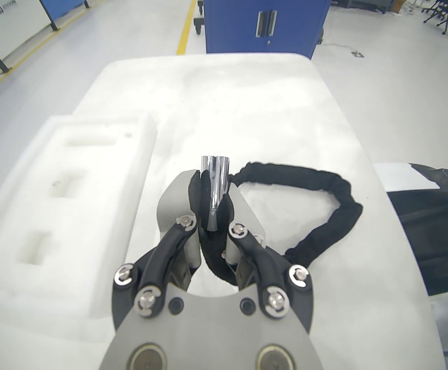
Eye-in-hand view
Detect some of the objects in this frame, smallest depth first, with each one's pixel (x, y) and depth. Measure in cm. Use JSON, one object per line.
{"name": "white foam block", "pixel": [68, 207], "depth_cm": 21.7}
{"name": "blue metal cabinet", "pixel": [293, 26], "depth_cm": 80.6}

